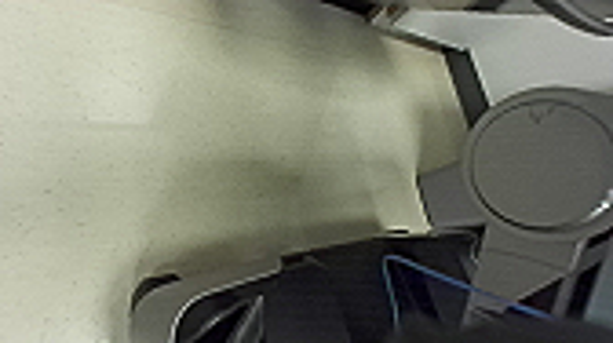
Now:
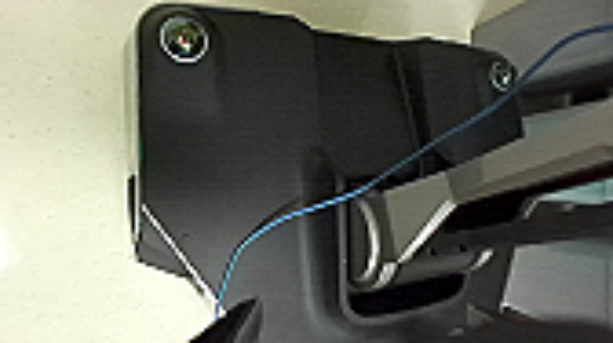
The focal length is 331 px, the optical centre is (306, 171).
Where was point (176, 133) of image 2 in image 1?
out of view
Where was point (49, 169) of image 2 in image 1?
out of view
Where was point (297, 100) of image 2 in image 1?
out of view
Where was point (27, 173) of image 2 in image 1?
out of view
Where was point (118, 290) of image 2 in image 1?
out of view
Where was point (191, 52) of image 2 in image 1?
out of view
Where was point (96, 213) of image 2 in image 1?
out of view
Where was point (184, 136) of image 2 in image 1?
out of view
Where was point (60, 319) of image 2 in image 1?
out of view
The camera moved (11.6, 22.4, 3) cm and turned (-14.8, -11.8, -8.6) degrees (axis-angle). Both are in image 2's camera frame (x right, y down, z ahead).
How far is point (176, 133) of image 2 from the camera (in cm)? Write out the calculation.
Same point in image 1: out of view, so can't triangulate
Depth: about 37.9 cm
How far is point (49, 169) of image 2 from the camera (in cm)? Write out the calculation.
Same point in image 1: out of view, so can't triangulate
Depth: about 57.8 cm
